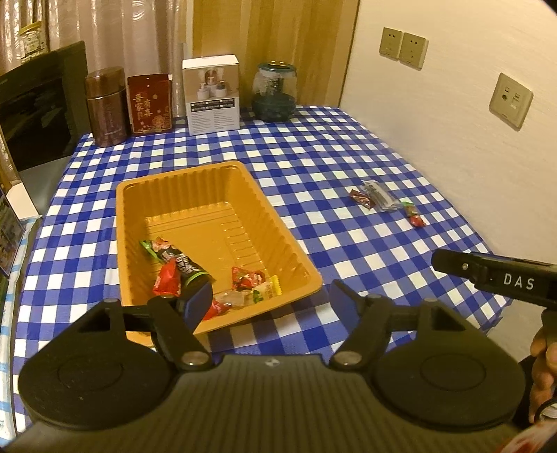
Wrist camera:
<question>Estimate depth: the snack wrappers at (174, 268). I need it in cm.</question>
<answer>roughly 28.1 centimeters</answer>
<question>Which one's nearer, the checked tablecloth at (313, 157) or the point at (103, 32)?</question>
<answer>the checked tablecloth at (313, 157)</answer>
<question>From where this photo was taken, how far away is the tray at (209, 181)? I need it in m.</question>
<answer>roughly 0.423 meters</answer>
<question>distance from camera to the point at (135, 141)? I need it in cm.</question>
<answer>roughly 57.7 centimeters</answer>
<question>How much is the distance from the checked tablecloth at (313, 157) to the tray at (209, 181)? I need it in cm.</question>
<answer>roughly 26.6 centimeters</answer>
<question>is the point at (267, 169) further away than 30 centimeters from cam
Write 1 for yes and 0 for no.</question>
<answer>1</answer>
